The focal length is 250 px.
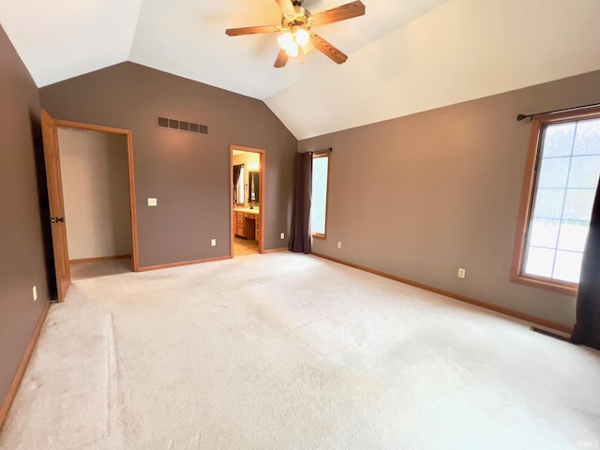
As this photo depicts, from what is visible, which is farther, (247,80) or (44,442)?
(247,80)

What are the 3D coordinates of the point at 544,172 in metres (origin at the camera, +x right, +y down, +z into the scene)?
(2.53, -0.55, 2.56)

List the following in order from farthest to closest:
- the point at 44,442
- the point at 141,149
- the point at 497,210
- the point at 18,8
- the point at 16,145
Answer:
the point at 141,149, the point at 497,210, the point at 16,145, the point at 18,8, the point at 44,442

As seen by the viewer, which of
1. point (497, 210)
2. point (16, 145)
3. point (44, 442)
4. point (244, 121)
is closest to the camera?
point (44, 442)

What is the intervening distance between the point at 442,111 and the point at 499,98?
58 cm

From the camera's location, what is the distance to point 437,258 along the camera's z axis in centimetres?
333

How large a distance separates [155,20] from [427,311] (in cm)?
425

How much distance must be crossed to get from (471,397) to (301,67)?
3.98 meters

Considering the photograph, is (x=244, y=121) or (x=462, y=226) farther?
(x=244, y=121)

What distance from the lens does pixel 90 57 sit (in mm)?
2848

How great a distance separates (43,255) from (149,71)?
280 cm

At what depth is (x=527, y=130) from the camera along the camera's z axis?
8.40 ft

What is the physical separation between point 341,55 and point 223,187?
2871mm

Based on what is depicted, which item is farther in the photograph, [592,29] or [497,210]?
[497,210]

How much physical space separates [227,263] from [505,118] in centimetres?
433

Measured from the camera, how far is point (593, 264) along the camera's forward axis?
215 cm

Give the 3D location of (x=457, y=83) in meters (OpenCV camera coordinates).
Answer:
(1.80, -1.62, 2.84)

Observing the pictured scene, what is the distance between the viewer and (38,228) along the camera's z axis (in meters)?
2.53

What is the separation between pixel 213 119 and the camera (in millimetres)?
4238

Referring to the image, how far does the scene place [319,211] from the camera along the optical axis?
17.1 feet

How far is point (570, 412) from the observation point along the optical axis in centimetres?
149

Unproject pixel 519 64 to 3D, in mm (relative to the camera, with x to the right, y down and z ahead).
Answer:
(2126, -1555, 2395)

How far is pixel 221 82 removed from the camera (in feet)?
13.1
